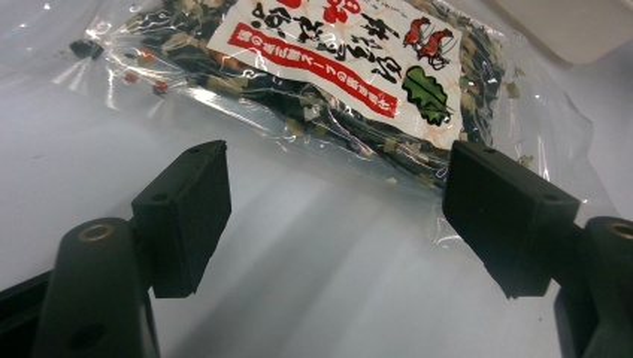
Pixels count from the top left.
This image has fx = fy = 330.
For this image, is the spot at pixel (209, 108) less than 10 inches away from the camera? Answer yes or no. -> Yes.
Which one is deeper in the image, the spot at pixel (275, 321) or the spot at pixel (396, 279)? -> The spot at pixel (396, 279).
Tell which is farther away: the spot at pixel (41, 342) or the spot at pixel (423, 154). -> The spot at pixel (423, 154).
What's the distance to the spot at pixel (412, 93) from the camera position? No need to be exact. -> About 6 inches.
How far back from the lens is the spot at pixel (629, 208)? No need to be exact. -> About 8 inches.
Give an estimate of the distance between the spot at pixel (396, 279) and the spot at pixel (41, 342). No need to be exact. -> About 4 inches.
